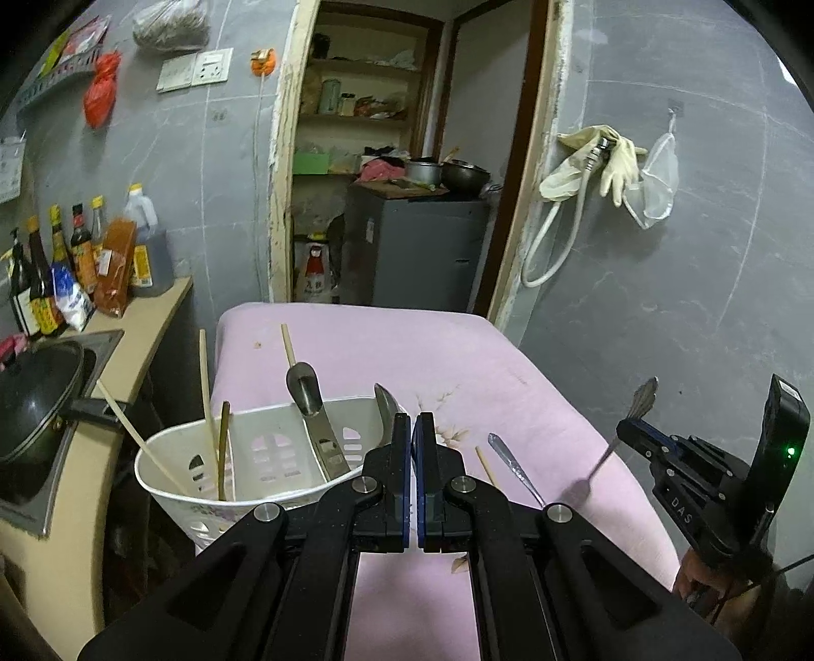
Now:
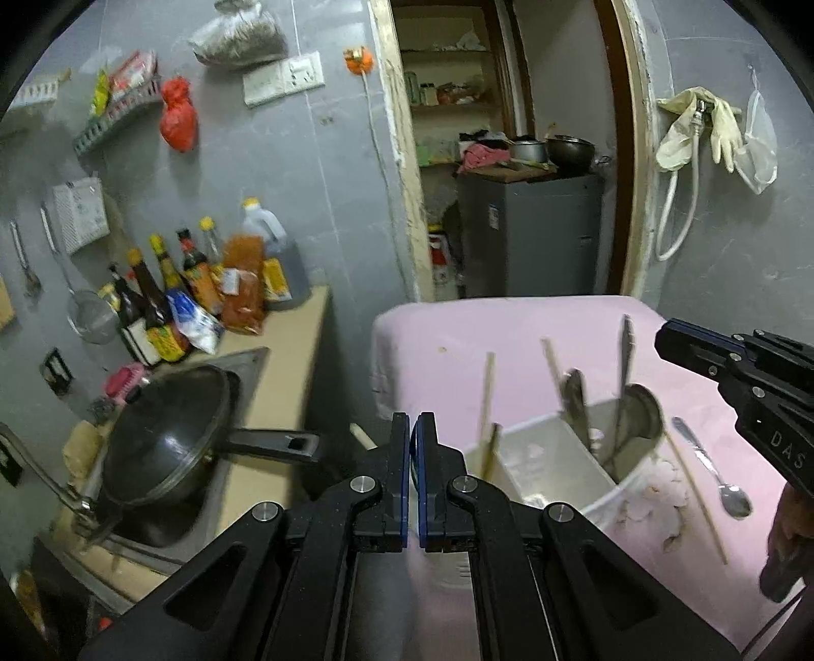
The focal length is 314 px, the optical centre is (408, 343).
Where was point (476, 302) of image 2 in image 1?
[306, 306]
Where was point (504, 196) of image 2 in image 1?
[382, 211]
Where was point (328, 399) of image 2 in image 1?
[185, 393]
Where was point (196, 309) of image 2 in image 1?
[74, 285]
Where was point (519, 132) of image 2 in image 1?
[424, 154]
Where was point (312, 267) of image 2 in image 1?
[178, 258]
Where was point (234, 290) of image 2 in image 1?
[105, 271]
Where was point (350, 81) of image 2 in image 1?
[249, 81]
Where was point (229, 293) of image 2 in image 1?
[101, 274]
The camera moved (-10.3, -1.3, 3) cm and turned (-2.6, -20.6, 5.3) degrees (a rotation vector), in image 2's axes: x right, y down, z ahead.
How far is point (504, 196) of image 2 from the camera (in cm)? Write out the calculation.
Match in image 1: (382, 211)
Lens distortion: too large to triangulate
Depth ≈ 99.1 cm
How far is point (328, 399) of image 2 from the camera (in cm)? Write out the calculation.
Match in image 1: (185, 393)
Lens distortion: too large to triangulate
Depth ≈ 93.0 cm
